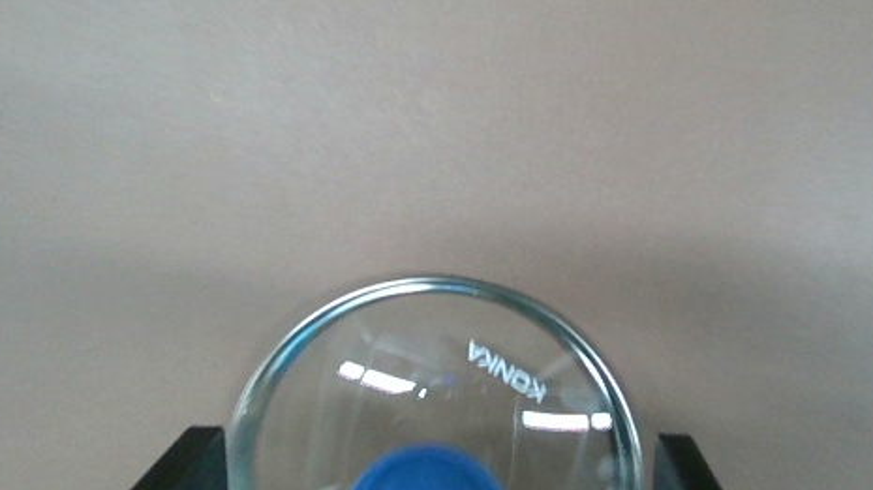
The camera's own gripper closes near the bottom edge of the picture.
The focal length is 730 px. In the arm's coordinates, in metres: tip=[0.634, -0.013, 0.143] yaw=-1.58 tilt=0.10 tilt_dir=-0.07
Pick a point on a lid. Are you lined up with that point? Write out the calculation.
Lid: at (436, 462)
Where the gripper would land: (461, 351)
Offset right in the image ≈ -0.008 m
Offset up in the image ≈ -0.028 m
Image right, in the arm's axes = (cos(yaw), sin(yaw)) = (cos(-1.58), sin(-1.58)) = (-0.009, -1.000)
Image up, in the arm's axes = (-sin(yaw), cos(yaw)) = (1.000, -0.009)
Move = offset right * image right + offset up * image up = -0.008 * (-0.009, -1.000) + (-0.028) * (1.000, -0.009) = (-0.028, 0.008) m
New position = tip + move = (0.634, -0.013) + (-0.028, 0.008) = (0.606, -0.005) m
Distance to move = sqrt((-0.028)^2 + 0.008^2) = 0.029 m
Lined up (within 0.02 m)? 0.029 >= 0.02, so no
